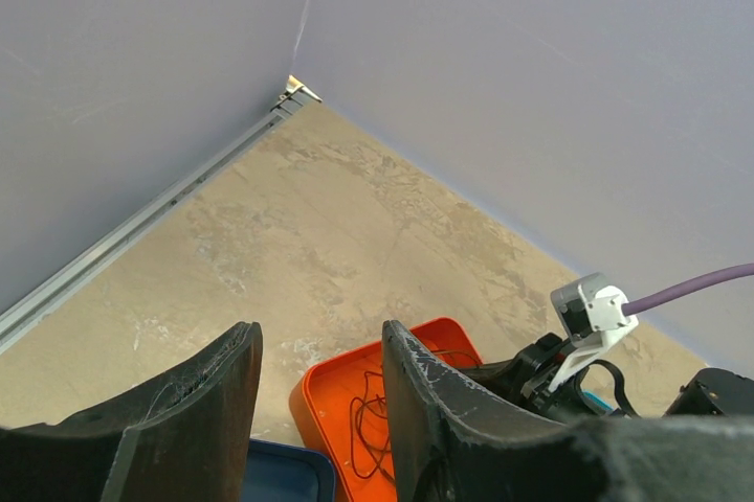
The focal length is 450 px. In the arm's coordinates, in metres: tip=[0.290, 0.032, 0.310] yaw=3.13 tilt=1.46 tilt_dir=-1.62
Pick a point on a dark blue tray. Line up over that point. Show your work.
Dark blue tray: pixel (289, 473)
Spot straight below the gripper: (224, 480)
Error right in the picture ≈ 0.055 m
Error up in the picture ≈ 0.008 m
Picture right, in the arm's axes = (cos(yaw), sin(yaw)) = (cos(3.13), sin(3.13)) = (-1.000, 0.012)
Picture up, in the arm's axes = (-sin(yaw), cos(yaw)) = (-0.012, -1.000)
Move = error right * picture right + error up * picture up = 0.055 * (-1.000, 0.012) + 0.008 * (-0.012, -1.000) = (-0.055, -0.007) m
New position = tip + move = (0.290, 0.032) + (-0.055, -0.007) = (0.235, 0.025) m
Length of the move = sqrt((-0.055)^2 + (-0.007)^2) = 0.055 m
Lined up before the move (within 0.02 m)? 0.055 >= 0.02, so no
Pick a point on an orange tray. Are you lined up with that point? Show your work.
Orange tray: pixel (332, 382)
Spot straight below the gripper: (224, 480)
Error right in the picture ≈ 0.093 m
Error up in the picture ≈ 0.094 m
Picture right, in the arm's axes = (cos(yaw), sin(yaw)) = (cos(3.13), sin(3.13)) = (-1.000, 0.012)
Picture up, in the arm's axes = (-sin(yaw), cos(yaw)) = (-0.012, -1.000)
Move = error right * picture right + error up * picture up = 0.093 * (-1.000, 0.012) + 0.094 * (-0.012, -1.000) = (-0.094, -0.093) m
New position = tip + move = (0.290, 0.032) + (-0.094, -0.093) = (0.196, -0.061) m
Length of the move = sqrt((-0.094)^2 + (-0.093)^2) = 0.132 m
Lined up (within 0.02 m)? 0.132 >= 0.02, so no
